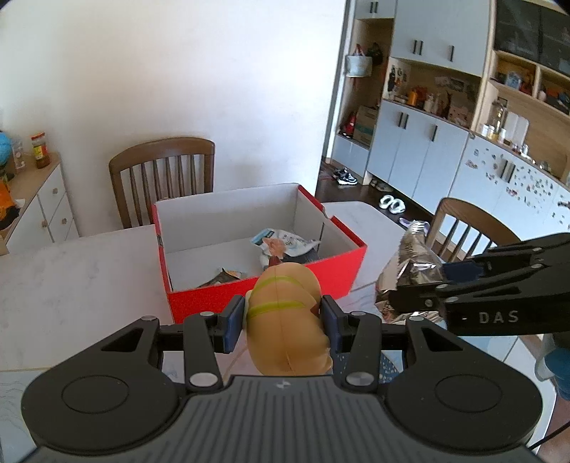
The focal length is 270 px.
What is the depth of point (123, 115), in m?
0.84
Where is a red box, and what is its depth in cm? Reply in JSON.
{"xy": [205, 233], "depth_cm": 47.5}
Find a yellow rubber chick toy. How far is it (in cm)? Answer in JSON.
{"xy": [288, 341], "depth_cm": 11.6}
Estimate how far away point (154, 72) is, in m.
0.80
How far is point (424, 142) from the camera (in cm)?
195.4
